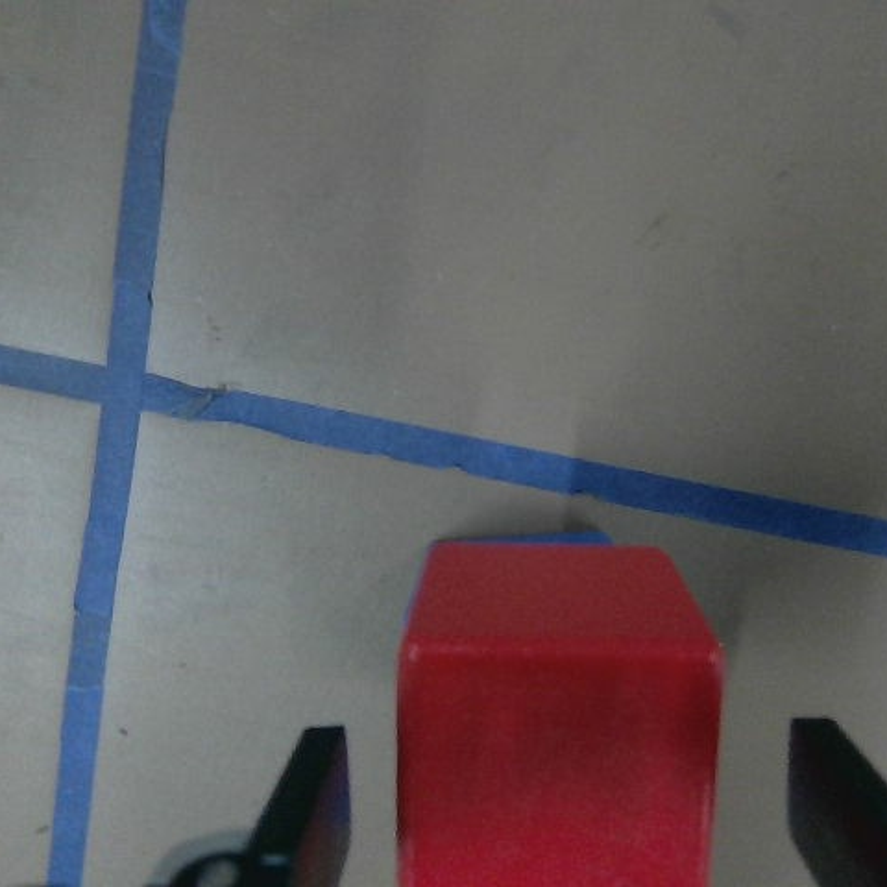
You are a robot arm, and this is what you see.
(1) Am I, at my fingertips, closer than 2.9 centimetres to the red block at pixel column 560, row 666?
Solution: No
